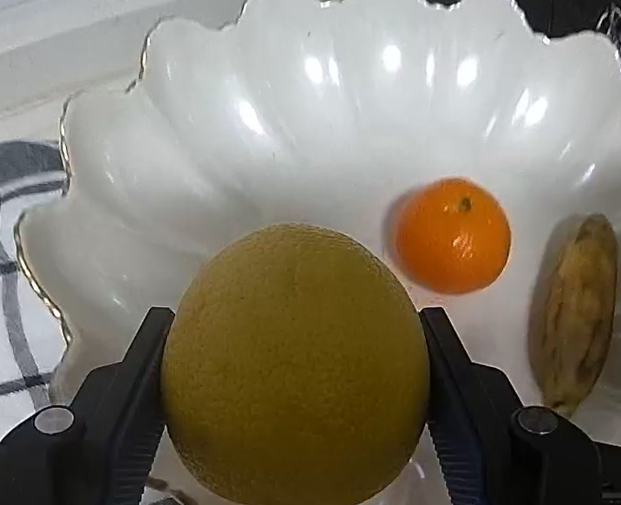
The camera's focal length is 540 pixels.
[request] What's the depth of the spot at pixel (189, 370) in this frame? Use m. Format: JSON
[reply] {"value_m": 0.087}
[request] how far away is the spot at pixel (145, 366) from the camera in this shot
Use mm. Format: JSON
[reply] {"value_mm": 91}
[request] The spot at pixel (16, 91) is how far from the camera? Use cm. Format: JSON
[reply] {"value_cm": 27.9}
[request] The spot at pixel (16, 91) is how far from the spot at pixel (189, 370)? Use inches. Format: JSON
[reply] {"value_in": 10.8}
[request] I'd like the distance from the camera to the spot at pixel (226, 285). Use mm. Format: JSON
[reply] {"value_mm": 92}
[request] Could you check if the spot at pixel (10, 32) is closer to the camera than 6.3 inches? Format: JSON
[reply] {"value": false}
